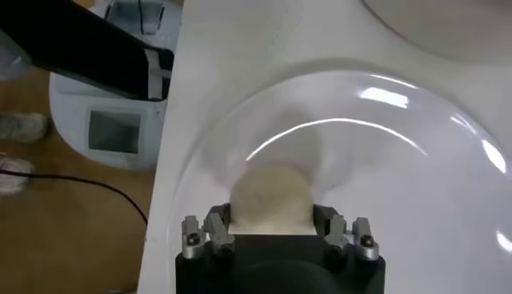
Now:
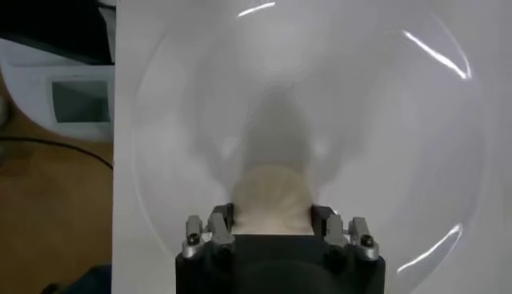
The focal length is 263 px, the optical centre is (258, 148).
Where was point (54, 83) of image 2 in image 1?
[93, 112]
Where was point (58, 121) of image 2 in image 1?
[90, 146]
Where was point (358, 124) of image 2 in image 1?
[396, 228]
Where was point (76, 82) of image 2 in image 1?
[113, 113]
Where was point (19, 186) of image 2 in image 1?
[43, 200]
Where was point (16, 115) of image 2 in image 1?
[53, 133]
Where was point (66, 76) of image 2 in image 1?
[104, 106]
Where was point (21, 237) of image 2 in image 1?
[35, 251]
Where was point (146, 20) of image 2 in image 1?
[197, 101]
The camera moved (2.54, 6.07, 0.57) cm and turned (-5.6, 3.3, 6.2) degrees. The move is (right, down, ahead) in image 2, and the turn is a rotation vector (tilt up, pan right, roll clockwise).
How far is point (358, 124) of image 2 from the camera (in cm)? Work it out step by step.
In image 1: (396, 228)
Lens distortion: small
Corrected for the turn = (396, 228) rotated by (5.6, -3.3, -6.2) degrees = (381, 185)
Disparity in y = 185 - 124 = 61 px
Pixels from centre = 185 - 148 = 37 px
Depth = (focal length * move down - pixels from centre * move ahead) / disparity = (263 * 6.07 - 37 * 0.57) / 61 = (1596.41 - 21.09) / 61 = 1575.32 / 61 = 25.8 cm
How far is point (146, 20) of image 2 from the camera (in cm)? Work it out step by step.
In image 1: (197, 101)
Lens distortion: small
Corrected for the turn = (197, 101) rotated by (5.6, -3.3, -6.2) degrees = (173, 81)
Disparity in y = 81 - 20 = 61 px
Pixels from centre = 81 - 148 = -67 px
Depth = (focal length * move down - pixels from centre * move ahead) / disparity = (263 * 6.07 - (-67) * 0.57) / 61 = (1596.41 - (-38.19)) / 61 = 1634.6 / 61 = 26.8 cm
